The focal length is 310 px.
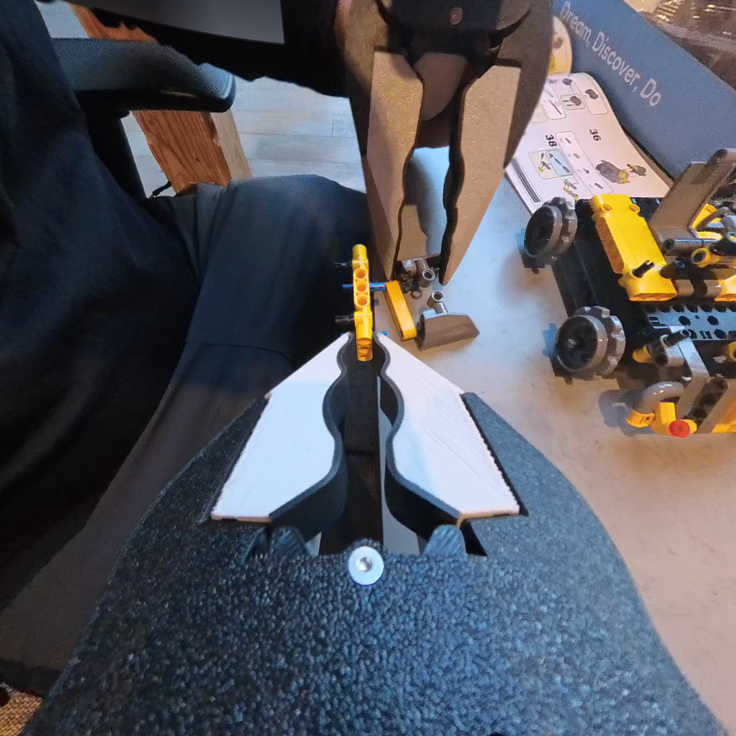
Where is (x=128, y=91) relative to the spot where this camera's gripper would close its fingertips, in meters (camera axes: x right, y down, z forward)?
(-0.233, -0.255, 0.148)

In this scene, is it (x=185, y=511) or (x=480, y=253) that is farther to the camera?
(x=480, y=253)

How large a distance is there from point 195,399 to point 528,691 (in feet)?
0.871

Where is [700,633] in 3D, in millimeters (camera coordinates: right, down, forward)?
(147, 117, 137)

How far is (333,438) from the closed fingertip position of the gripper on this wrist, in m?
0.079

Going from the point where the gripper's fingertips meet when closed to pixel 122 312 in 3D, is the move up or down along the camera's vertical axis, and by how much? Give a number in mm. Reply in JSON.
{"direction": "up", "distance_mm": 25}

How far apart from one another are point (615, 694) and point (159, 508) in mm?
80

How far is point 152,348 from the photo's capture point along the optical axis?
0.798ft

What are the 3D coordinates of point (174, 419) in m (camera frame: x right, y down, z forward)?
(-0.150, 0.040, 0.240)

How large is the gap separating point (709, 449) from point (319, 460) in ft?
0.727

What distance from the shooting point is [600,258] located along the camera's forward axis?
18.8cm

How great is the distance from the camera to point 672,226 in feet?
0.581

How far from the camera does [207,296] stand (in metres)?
0.292

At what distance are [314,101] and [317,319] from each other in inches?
62.87

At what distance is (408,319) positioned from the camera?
181 millimetres

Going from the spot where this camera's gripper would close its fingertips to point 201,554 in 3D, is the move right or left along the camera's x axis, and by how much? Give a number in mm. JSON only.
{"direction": "left", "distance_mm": 30}

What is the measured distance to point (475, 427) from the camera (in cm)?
8.5

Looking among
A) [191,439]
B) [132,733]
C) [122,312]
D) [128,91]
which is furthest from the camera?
[128,91]

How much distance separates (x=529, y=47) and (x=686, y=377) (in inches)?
6.70

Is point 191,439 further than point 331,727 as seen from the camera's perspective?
Yes

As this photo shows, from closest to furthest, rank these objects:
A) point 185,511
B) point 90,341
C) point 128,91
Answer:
point 185,511 < point 90,341 < point 128,91

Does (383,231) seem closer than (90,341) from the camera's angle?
Yes

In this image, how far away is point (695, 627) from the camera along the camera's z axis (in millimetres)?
137

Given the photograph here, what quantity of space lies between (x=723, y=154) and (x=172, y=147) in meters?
1.049

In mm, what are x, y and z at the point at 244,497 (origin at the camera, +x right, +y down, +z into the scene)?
(-27, 28, 67)

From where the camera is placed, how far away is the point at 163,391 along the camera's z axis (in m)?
0.255

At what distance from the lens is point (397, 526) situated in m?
0.147
